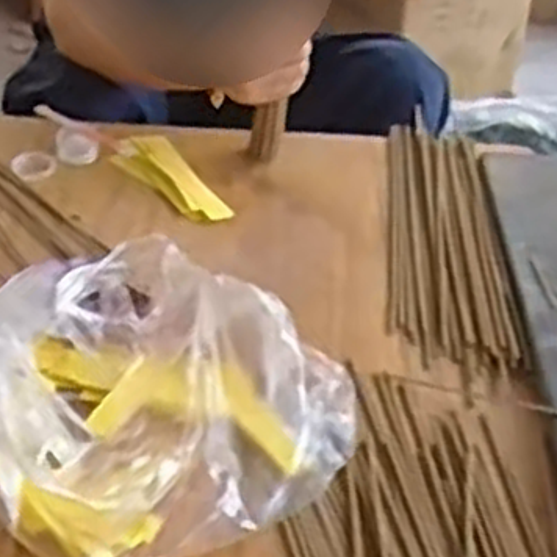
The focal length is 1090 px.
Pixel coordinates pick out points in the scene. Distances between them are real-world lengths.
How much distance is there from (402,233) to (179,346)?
0.262m

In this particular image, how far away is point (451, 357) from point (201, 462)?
223mm

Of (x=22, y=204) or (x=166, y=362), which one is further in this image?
(x=22, y=204)

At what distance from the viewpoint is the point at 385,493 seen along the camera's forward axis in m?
0.657

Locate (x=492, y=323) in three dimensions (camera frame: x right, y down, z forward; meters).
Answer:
(0.146, 0.029, 0.789)

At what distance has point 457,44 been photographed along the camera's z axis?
6.234 ft

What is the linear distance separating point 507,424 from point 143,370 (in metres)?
0.230

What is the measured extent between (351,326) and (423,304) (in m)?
0.061

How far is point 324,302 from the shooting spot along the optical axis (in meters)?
0.802

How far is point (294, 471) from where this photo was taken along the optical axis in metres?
0.652

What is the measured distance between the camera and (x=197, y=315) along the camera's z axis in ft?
2.294

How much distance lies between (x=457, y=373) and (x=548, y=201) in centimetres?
22.9

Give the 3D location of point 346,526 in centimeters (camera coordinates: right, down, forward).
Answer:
(3.6, 13.6, 63.6)

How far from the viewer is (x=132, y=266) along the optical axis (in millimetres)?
744

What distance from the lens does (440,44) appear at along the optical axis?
1.879 m

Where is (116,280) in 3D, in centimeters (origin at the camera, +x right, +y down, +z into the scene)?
(-11.1, 0.2, 74.4)

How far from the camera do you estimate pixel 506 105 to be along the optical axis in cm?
139.3

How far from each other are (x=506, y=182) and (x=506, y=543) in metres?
0.391

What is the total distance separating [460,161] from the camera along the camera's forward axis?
0.978m
